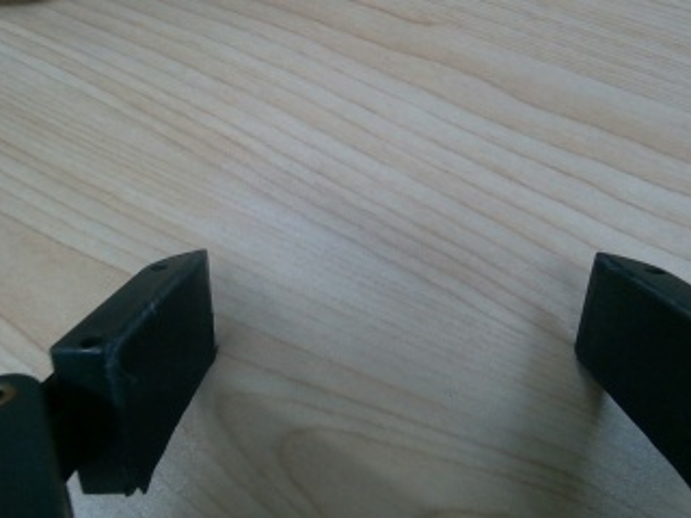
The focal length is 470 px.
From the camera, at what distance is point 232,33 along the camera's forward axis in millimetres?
150

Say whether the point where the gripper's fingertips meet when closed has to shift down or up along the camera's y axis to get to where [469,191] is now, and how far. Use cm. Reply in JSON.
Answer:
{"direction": "up", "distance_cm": 2.4}

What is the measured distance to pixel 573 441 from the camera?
0.092 metres

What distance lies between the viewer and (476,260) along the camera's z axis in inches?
4.37

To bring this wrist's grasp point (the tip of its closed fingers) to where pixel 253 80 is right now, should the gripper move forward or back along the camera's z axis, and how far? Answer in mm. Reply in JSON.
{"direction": "forward", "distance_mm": 28}

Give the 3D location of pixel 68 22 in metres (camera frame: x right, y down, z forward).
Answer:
(-0.091, -0.078, 0.154)

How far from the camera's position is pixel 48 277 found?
0.362 feet

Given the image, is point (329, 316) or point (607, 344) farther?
point (329, 316)

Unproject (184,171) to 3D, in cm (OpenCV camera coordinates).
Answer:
(-4.3, -2.3, 12.5)

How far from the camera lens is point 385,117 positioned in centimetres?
13.2

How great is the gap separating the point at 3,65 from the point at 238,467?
142 millimetres

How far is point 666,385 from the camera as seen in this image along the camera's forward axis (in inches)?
2.71

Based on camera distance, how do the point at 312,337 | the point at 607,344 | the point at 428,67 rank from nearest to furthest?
the point at 607,344
the point at 312,337
the point at 428,67

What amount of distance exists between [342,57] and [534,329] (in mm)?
98

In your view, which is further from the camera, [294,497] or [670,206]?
[670,206]

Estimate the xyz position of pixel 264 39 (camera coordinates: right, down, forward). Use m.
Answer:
(-0.026, -0.070, 0.149)

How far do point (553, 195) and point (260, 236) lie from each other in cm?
7.5

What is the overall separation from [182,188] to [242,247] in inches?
0.98

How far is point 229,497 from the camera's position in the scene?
0.289ft

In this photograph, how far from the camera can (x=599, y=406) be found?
9.5 cm

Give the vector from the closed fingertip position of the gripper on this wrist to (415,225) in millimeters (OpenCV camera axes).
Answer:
(8, -15, 3)

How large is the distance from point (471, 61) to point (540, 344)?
8.9 centimetres

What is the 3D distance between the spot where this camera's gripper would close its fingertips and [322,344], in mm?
22

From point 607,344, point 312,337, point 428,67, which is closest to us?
point 607,344

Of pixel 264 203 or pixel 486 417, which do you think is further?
pixel 264 203

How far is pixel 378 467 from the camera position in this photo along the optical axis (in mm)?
90

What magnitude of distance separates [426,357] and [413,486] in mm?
25
